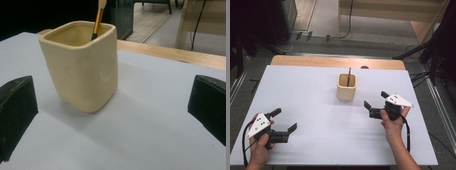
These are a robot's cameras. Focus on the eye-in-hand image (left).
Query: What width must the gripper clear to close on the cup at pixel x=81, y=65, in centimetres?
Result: 9.9 cm.
